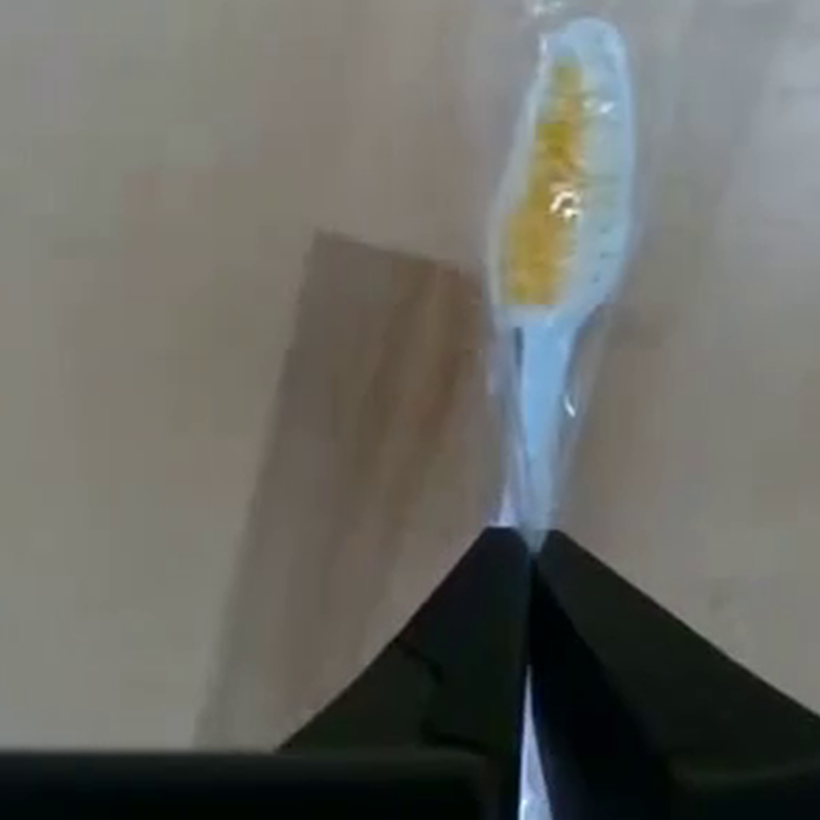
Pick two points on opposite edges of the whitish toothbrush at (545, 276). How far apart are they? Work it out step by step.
Physical size ≈ 1.5 cm
Edge pixels: (491, 274), (618, 281)
Size in pixels = √((618 - 491)² + (281 - 274)²) = 127 px
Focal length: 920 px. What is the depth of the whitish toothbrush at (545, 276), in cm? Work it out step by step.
Depth = focal length · physical size / size in pixels = 920 · 1.5 / 127 = 10.9 cm
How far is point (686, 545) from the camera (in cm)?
11.8
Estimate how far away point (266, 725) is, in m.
0.13
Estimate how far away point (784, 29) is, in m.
0.10
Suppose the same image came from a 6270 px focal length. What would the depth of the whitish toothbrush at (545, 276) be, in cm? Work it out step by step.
Depth = focal length · physical size / size in pixels = 6270 · 1.5 / 127 = 74.1 cm
